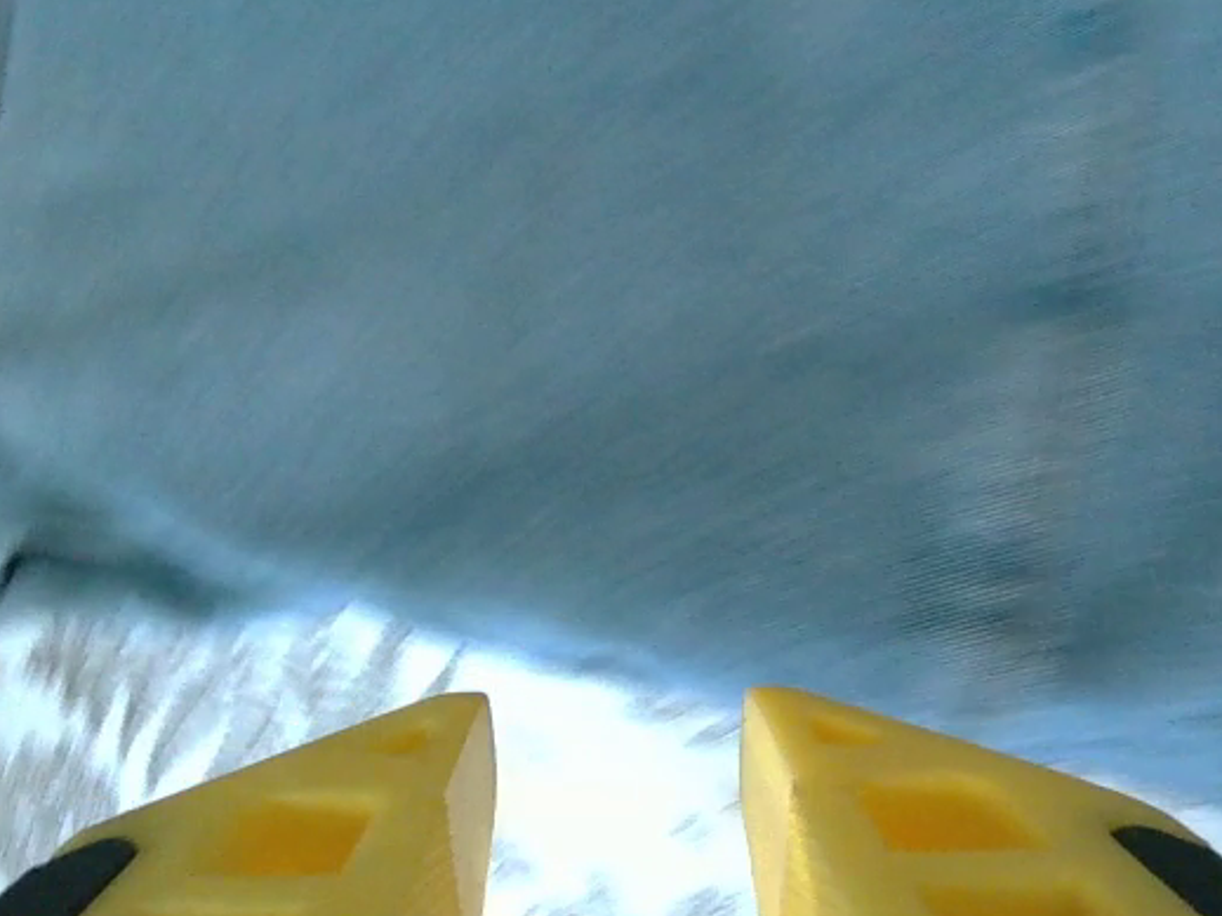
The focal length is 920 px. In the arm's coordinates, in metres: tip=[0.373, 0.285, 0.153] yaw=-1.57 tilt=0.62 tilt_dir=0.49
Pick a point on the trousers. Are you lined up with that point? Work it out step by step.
Trousers: pixel (625, 222)
Spot straight below the gripper: (792, 581)
Error right in the picture ~ -0.039 m
Error up in the picture ~ 0.092 m
Picture right, in the arm's axes = (cos(yaw), sin(yaw)) = (cos(-1.57), sin(-1.57)) = (0.001, -1.000)
Picture up, in the arm's axes = (-sin(yaw), cos(yaw)) = (1.000, 0.001)
Move = error right * picture right + error up * picture up = -0.039 * (0.001, -1.000) + 0.092 * (1.000, 0.001) = (0.092, 0.039) m
Goal = tip + move = (0.373, 0.285) + (0.092, 0.039) = (0.465, 0.324) m
Length of the move = sqrt(0.092**2 + 0.039**2) = 0.100 m
Lined up (within 0.02 m)? 0.100 >= 0.02, so no
